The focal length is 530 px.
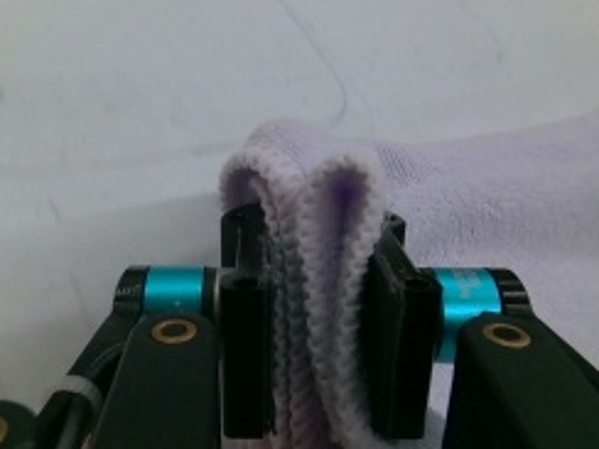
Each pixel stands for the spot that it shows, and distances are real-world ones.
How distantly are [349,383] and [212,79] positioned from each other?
0.12m

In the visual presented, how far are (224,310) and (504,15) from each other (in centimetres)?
31.2

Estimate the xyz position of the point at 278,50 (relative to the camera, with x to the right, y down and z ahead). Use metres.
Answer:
(-0.008, -0.067, 0.205)

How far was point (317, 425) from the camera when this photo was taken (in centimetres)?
8.8

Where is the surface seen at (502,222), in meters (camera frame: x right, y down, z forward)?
(0.066, -0.001, 0.182)

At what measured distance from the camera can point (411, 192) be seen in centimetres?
17.4

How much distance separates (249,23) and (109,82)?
7.2 cm

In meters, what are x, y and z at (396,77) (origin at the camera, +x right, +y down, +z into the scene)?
(0.041, -0.063, 0.230)

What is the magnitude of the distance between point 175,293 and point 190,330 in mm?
14

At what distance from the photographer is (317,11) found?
0.773 feet

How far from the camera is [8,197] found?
122 mm

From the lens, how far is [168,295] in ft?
0.26

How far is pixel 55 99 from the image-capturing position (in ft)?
0.48

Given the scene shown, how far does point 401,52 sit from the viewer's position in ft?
0.80

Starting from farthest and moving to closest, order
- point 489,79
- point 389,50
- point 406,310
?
point 489,79 → point 389,50 → point 406,310

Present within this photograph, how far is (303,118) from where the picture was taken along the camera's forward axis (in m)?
0.19

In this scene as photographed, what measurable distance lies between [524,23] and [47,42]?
281 mm

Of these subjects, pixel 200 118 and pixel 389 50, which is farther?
pixel 389 50

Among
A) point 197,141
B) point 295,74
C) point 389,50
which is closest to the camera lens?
point 197,141

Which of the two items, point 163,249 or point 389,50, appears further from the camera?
point 389,50

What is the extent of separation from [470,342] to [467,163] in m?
0.14

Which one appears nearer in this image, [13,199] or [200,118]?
[13,199]

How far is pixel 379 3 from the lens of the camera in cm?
26.6
